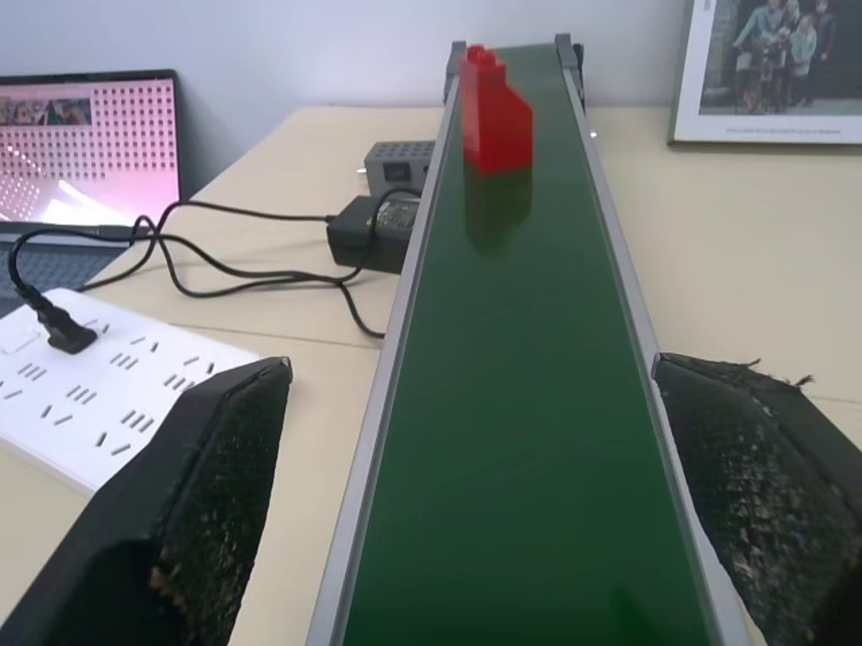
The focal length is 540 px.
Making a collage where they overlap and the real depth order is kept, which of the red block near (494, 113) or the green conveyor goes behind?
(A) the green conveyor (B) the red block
(B)
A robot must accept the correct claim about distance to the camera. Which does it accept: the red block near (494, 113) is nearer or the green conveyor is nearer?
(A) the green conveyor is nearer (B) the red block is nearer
(A)
